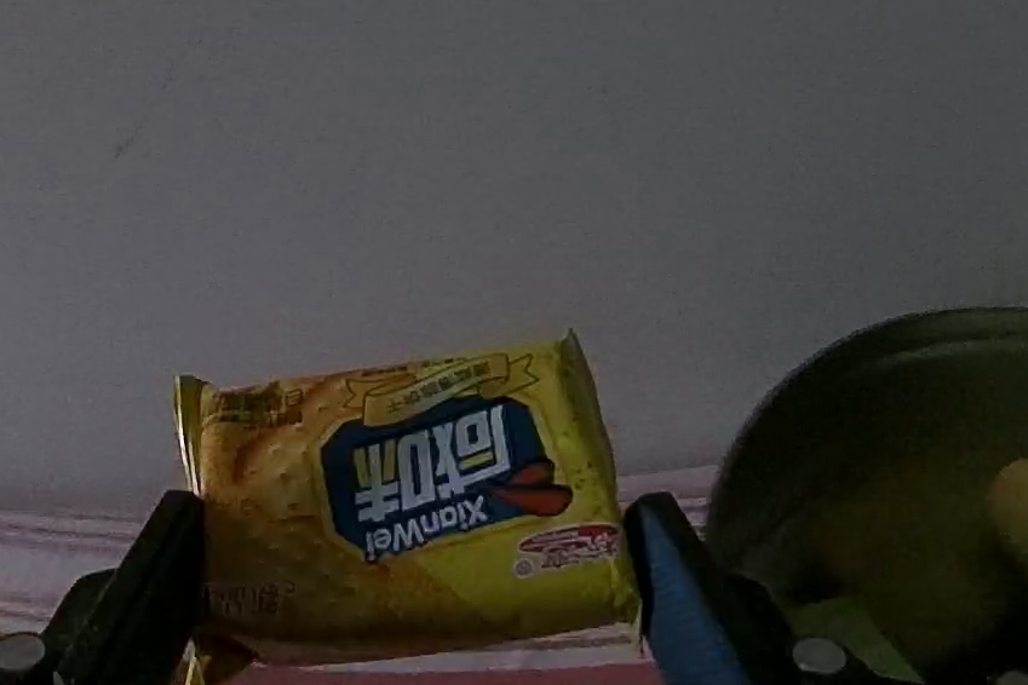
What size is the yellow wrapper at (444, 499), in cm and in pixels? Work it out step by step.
True span ≈ 5.9 cm
Edge pixels: (205, 525), (614, 482)
Span in the image = √((614 - 205)² + (525 - 482)²) = 411 px
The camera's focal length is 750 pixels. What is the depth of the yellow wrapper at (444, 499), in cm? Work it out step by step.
Depth = focal length · true span / span in the image = 750 · 5.9 / 411 = 10.8 cm
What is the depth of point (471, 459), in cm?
10.1
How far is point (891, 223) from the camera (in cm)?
25.6
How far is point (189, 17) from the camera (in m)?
0.238
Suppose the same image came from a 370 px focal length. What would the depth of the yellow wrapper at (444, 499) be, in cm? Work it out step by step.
Depth = focal length · true span / span in the image = 370 · 5.9 / 411 = 5.3 cm
